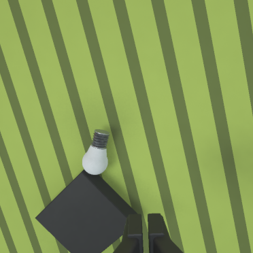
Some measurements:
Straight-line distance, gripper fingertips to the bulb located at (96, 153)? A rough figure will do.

10 centimeters.

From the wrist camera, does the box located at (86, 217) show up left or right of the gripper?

Left.

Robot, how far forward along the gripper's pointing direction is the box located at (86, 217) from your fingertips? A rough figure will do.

8 centimeters.

